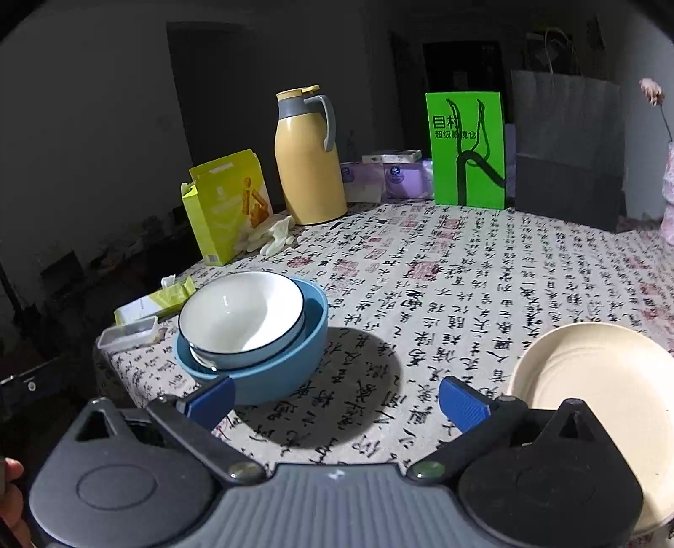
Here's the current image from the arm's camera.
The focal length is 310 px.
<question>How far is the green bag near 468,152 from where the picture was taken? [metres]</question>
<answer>0.613 metres.</answer>
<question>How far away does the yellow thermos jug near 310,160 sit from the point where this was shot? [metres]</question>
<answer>0.631 metres.</answer>
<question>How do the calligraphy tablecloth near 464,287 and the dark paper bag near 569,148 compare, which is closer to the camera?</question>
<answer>The calligraphy tablecloth.</answer>
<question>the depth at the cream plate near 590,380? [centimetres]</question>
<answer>21.5 centimetres.</answer>
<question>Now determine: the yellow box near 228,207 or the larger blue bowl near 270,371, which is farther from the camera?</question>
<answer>The yellow box.</answer>
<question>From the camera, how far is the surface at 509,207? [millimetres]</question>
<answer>641 millimetres.</answer>
